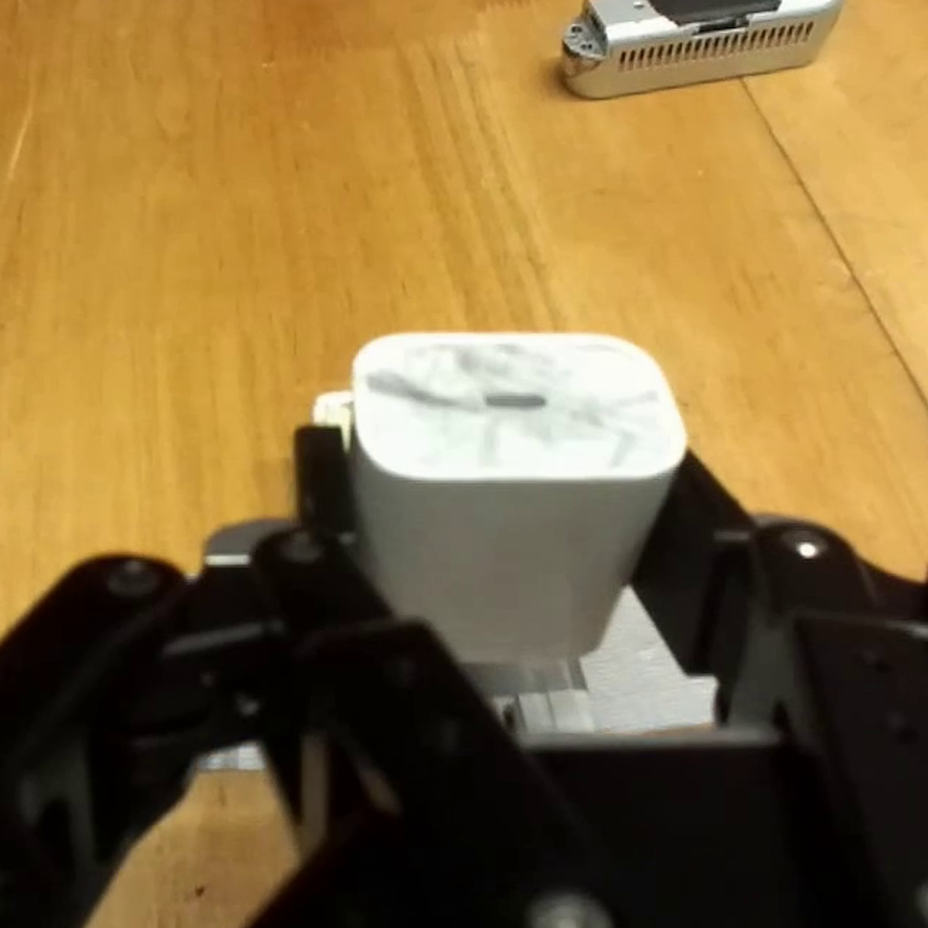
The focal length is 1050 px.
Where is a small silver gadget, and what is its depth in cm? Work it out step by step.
Location: (735, 23)
Edges: (562, 51), (842, 6)
Span in pixels = sqrt((842 - 562)^2 + (51 - 6)^2) = 284 px
Actual span: about 8.8 cm
Distance = focal length * actual span / span in pixels = 1050 * 8.8 / 284 = 32.5 cm
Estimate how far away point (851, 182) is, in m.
0.312
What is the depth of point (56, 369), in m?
0.286
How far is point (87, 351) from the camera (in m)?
0.289
